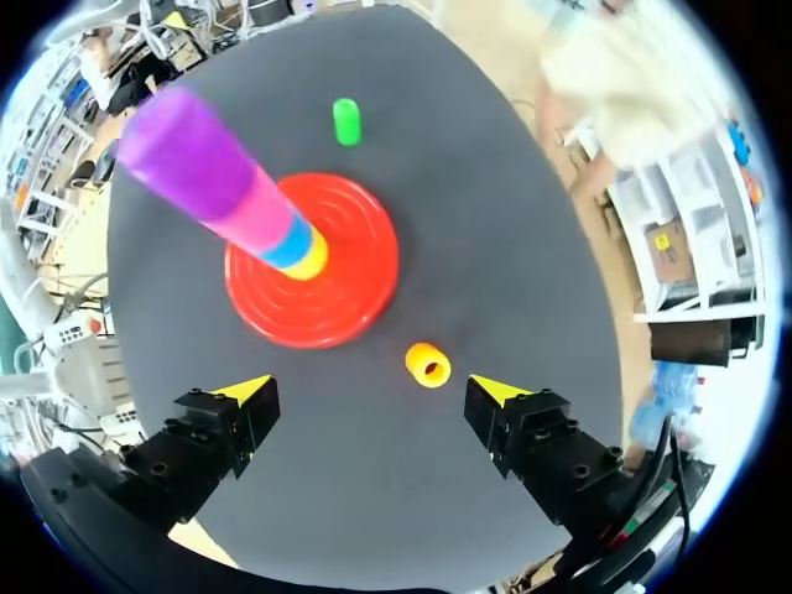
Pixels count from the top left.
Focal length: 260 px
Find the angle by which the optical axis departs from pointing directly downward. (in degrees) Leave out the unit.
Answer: 5
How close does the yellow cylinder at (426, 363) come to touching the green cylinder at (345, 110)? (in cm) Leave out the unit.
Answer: 21.9
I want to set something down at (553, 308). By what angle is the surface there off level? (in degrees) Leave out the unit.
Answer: 0
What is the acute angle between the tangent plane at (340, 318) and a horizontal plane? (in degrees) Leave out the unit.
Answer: 1
